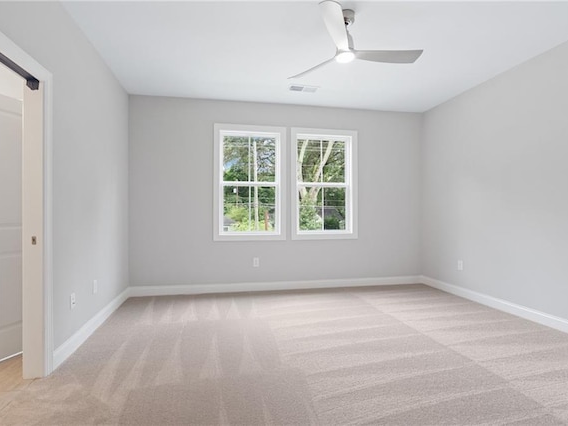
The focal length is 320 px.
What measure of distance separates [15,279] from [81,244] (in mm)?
513

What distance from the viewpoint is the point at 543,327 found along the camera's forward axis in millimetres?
3148

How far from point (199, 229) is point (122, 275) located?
1073 mm

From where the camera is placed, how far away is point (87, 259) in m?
2.76

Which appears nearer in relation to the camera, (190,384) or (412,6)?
(190,384)

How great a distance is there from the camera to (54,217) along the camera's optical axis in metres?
2.20

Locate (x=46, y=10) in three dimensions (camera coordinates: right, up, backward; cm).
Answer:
(-159, 136, -211)

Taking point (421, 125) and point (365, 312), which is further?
point (421, 125)

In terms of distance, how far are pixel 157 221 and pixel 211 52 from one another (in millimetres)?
2191

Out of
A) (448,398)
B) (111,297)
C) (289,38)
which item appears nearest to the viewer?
(448,398)

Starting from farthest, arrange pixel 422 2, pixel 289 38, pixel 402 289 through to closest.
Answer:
1. pixel 402 289
2. pixel 289 38
3. pixel 422 2

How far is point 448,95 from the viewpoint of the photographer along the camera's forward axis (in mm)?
4282

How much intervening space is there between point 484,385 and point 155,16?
3479 millimetres

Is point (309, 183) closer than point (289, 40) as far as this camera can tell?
No

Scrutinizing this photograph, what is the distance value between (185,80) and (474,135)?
11.5 feet

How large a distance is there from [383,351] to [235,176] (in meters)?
2.86

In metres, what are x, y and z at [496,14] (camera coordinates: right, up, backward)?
(1.64, 1.53, -2.57)

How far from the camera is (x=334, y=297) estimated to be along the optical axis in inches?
162

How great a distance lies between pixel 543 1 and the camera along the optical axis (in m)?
2.43

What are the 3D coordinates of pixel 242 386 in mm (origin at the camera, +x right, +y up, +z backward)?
(-263, -1093, -2030)

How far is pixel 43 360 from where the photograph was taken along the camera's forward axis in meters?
2.08

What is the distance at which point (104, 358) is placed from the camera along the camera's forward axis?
7.76ft

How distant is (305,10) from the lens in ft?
8.05
